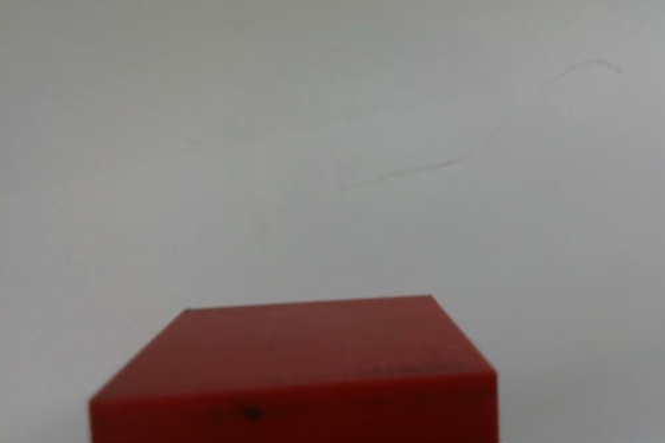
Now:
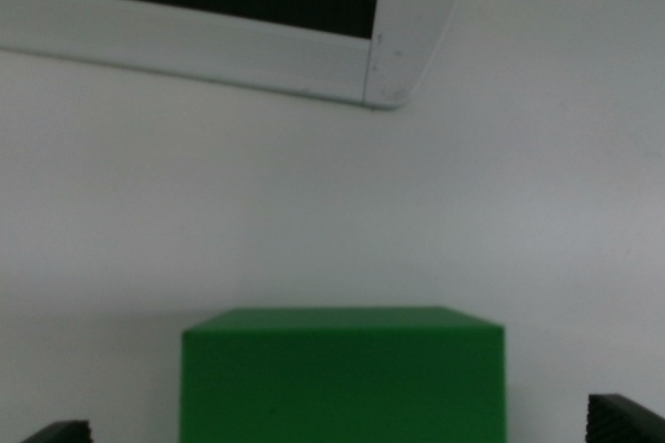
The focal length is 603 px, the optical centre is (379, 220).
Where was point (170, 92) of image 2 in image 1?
out of view
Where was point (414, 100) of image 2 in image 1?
out of view
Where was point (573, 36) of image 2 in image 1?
out of view
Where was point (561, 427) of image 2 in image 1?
out of view
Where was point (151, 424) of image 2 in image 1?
out of view
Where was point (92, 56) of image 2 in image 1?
out of view
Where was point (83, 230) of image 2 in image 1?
out of view
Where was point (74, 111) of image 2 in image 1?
out of view
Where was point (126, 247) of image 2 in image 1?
out of view
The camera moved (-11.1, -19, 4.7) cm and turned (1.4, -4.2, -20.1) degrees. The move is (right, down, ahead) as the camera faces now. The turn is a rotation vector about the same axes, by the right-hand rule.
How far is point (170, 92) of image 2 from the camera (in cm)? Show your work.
In image 1: out of view, so can't triangulate
Depth by eye ≈ 15.6 cm
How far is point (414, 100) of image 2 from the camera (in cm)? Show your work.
In image 1: out of view, so can't triangulate
Depth by eye ≈ 15.8 cm
